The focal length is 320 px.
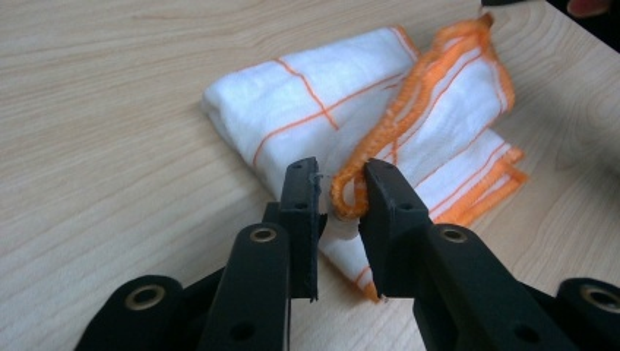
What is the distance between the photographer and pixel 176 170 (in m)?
0.142

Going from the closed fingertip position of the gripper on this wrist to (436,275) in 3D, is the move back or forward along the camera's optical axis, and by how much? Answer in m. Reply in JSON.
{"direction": "back", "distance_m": 0.051}

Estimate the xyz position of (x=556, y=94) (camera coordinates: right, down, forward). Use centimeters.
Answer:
(20.1, -6.7, 25.8)

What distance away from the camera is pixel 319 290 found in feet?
0.429

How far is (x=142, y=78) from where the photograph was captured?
163mm

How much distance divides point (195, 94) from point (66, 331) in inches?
4.51

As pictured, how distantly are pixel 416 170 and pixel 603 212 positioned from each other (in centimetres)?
15.4

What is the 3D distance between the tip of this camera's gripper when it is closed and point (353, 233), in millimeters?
18

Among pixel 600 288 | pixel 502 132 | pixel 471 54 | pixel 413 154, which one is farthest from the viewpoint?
pixel 502 132

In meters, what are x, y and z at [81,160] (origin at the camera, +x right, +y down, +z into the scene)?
(-0.097, -0.007, 0.134)

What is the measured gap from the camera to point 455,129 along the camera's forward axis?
5.60 inches

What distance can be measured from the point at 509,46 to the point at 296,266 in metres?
0.304

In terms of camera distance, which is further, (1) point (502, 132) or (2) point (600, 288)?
(1) point (502, 132)

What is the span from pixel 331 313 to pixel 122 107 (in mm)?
134

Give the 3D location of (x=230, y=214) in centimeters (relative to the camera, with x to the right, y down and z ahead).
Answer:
(-3.5, 1.7, 13.8)

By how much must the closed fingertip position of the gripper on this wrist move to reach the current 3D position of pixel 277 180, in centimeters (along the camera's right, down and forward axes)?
(-2.4, -0.5, 2.3)

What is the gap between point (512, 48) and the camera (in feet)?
0.917

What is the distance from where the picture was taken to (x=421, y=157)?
5.22 inches

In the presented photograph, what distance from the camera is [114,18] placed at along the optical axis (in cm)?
17.9

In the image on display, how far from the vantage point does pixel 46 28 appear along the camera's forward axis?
0.164m

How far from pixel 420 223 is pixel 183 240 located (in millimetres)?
95

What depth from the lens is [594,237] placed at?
7.26 inches

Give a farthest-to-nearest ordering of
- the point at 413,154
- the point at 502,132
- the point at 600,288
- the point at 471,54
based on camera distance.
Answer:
the point at 502,132
the point at 471,54
the point at 413,154
the point at 600,288

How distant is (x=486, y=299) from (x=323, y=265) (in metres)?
0.087

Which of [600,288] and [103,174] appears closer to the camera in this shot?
[600,288]

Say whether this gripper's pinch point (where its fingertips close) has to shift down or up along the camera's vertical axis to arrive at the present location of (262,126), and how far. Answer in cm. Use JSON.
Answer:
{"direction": "up", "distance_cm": 2.9}

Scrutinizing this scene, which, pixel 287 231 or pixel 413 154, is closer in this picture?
pixel 287 231
